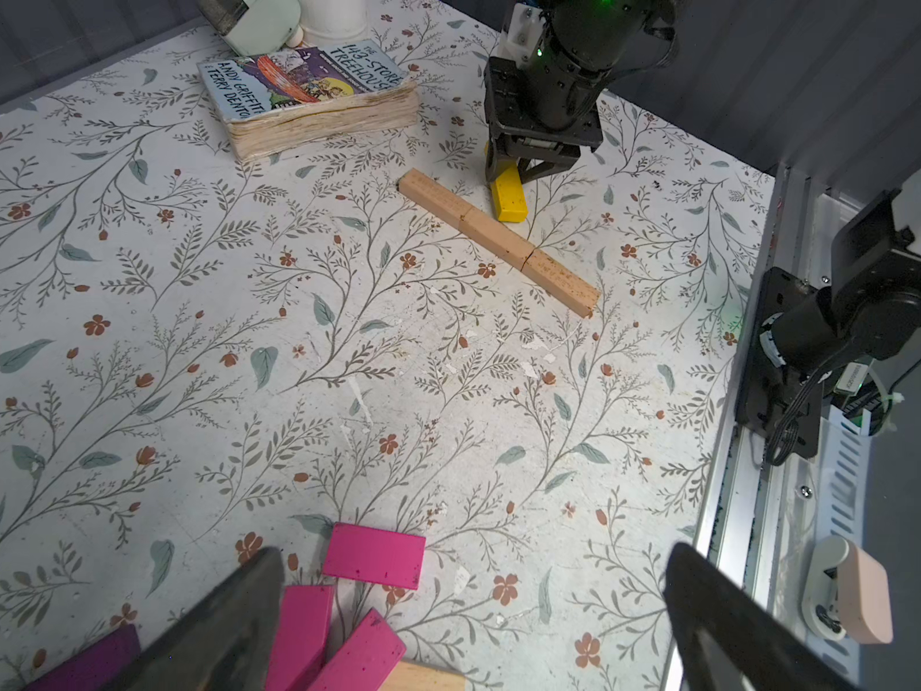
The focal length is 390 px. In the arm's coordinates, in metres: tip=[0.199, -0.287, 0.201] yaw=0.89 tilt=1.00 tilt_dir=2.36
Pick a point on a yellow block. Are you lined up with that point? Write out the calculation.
Yellow block: at (508, 195)
Where the gripper would land if lowered vertically: (428, 574)
Error right in the image: about 0.063 m
Error up in the image: about 0.312 m
Image right, in the arm's axes = (cos(yaw), sin(yaw)) = (cos(0.89), sin(0.89)) = (0.629, 0.777)
Image up, in the arm's axes = (-sin(yaw), cos(yaw)) = (-0.777, 0.629)
Move = error right * image right + error up * image up = 0.063 * (0.629, 0.777) + 0.312 * (-0.777, 0.629) = (-0.203, 0.245) m
New position = tip + move = (0.199, -0.287) + (-0.203, 0.245) = (-0.004, -0.042) m
Distance to move = sqrt((-0.203)^2 + 0.245^2) = 0.318 m
Lined up (within 0.02 m)? 0.318 >= 0.02, so no
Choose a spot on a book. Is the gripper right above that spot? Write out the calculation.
Book: at (289, 97)
Where the gripper would land if lowered vertically: (428, 574)
Error right in the image: about -0.163 m
Error up in the image: about 0.393 m
Image right, in the arm's axes = (cos(yaw), sin(yaw)) = (cos(0.89), sin(0.89)) = (0.629, 0.777)
Image up, in the arm's axes = (-sin(yaw), cos(yaw)) = (-0.777, 0.629)
Move = error right * image right + error up * image up = -0.163 * (0.629, 0.777) + 0.393 * (-0.777, 0.629) = (-0.408, 0.121) m
New position = tip + move = (0.199, -0.287) + (-0.408, 0.121) = (-0.209, -0.166) m
Distance to move = sqrt((-0.408)^2 + 0.121^2) = 0.426 m
Lined up (within 0.02 m)? 0.426 >= 0.02, so no
